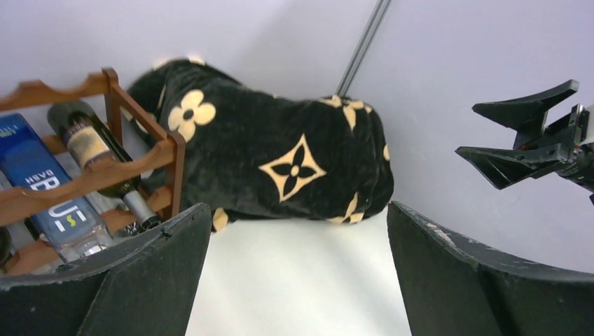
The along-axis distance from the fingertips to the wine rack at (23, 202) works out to 11 cm.
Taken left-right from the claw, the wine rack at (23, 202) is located 31 cm to the left.
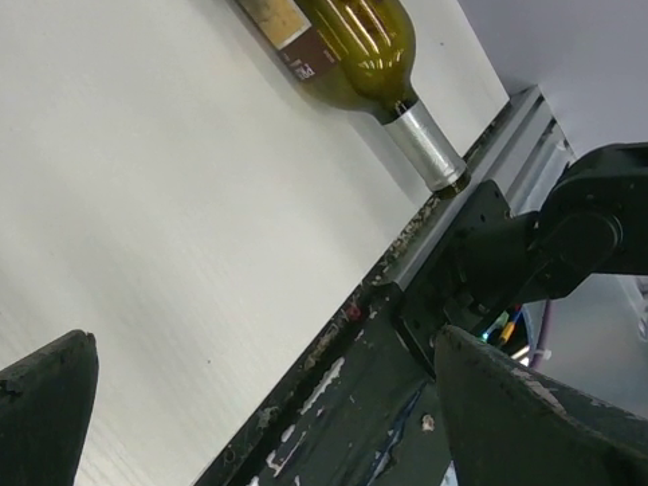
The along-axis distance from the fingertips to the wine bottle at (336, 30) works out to 24 cm.
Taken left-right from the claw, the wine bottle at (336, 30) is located 4 cm to the right.
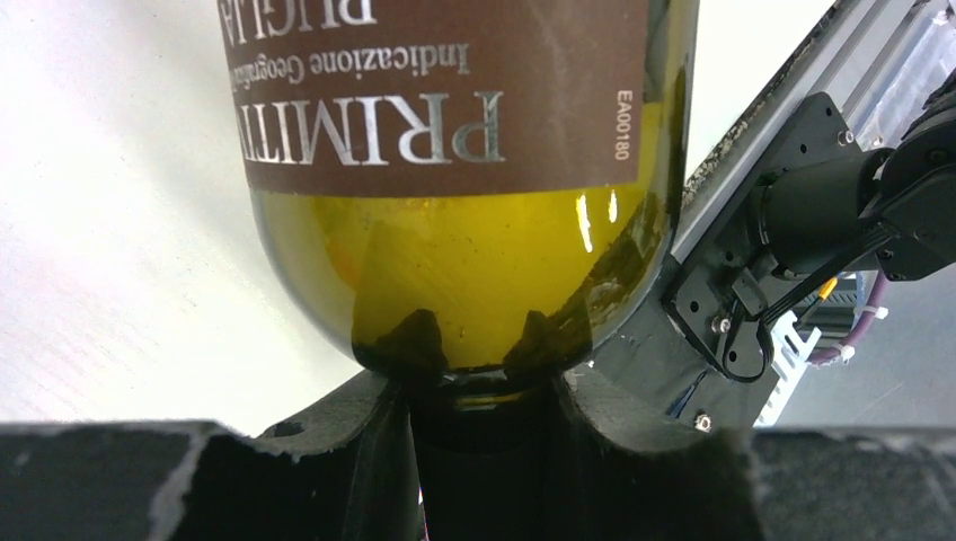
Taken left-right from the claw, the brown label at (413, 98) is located 1 cm to the left.
